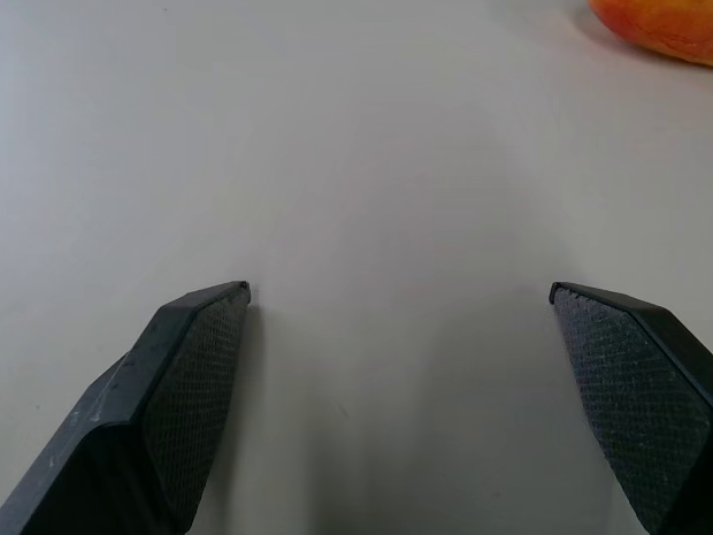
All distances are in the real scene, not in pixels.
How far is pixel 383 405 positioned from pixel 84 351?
0.216ft

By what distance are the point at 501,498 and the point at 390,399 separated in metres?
0.03

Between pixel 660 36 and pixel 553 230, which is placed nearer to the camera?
pixel 553 230

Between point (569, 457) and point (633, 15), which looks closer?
point (569, 457)

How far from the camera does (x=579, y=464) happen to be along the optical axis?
0.284 feet

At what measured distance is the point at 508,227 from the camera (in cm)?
11.9

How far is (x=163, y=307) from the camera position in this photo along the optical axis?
7.6cm

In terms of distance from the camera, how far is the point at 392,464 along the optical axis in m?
0.09

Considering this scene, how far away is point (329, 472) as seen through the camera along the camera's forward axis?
0.09m

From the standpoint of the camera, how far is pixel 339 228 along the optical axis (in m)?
0.12

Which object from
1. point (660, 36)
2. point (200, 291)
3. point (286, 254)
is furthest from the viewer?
point (660, 36)

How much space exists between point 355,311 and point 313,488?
38 millimetres

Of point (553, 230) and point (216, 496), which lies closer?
point (216, 496)

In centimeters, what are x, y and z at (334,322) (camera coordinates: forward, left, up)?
(10.3, 0.5, -1.2)

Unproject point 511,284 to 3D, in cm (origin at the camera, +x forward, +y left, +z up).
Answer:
(10.8, -3.7, -0.4)

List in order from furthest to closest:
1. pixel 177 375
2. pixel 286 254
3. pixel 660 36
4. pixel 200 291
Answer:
pixel 660 36 > pixel 286 254 > pixel 200 291 > pixel 177 375

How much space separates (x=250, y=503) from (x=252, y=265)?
53 mm

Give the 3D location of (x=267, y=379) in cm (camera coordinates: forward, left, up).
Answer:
(9.5, 1.9, -2.3)

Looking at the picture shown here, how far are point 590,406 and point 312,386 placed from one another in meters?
0.05

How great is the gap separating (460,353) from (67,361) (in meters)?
0.09

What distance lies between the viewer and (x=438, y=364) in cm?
9.7

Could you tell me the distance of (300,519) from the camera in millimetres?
81

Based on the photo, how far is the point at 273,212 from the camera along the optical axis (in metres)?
0.12
